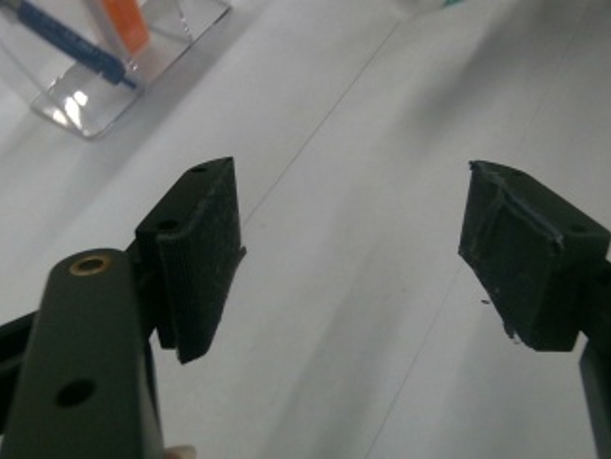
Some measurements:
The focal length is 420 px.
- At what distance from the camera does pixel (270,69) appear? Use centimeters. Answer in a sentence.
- In camera coordinates, pixel (270,69) has a depth of 23.7 cm.
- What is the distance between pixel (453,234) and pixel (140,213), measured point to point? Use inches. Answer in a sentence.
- Measured in 3D, the distance from pixel (453,234) to pixel (140,213) is 5.7 in.
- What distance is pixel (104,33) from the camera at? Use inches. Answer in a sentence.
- The depth of pixel (104,33) is 8.0 in.
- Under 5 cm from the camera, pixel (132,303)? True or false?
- False
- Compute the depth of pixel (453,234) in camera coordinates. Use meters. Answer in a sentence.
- The z-distance from the camera to pixel (453,234) is 0.177 m.
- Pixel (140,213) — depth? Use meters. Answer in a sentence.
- In this image, the depth of pixel (140,213) is roughly 0.200 m.
